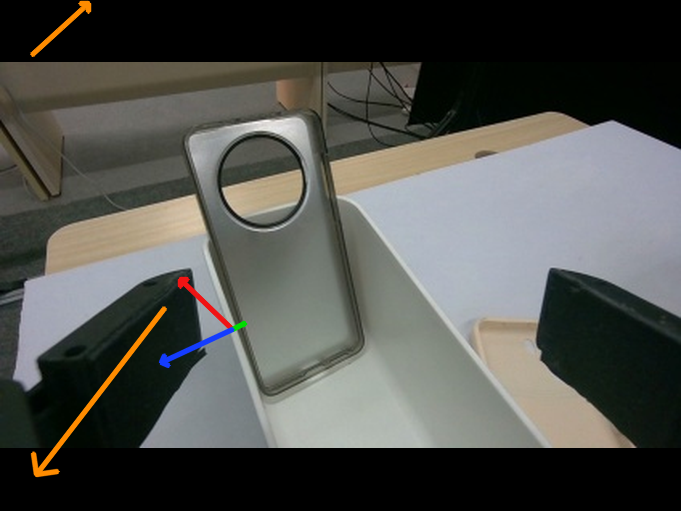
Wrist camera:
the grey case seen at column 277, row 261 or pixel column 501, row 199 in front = grey case seen at column 277, row 261
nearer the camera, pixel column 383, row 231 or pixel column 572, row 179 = pixel column 383, row 231
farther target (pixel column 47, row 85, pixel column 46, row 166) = pixel column 46, row 166
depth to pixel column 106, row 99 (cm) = 129.7
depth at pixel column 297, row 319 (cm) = 22.6
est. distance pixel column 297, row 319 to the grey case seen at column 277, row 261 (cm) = 4.1
